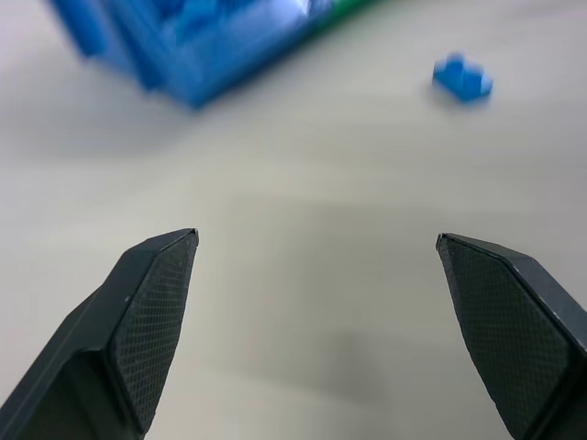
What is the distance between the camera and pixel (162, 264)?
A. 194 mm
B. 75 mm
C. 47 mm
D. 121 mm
B.
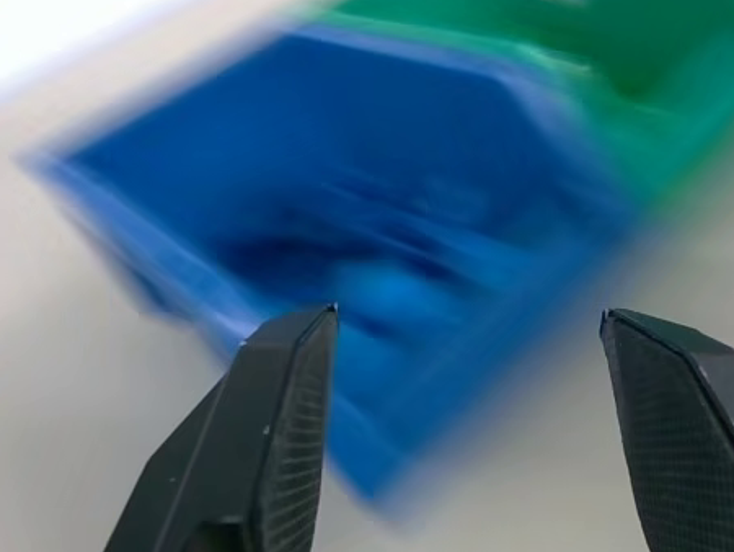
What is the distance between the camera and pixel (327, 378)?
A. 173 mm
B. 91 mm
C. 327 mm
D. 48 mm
B.
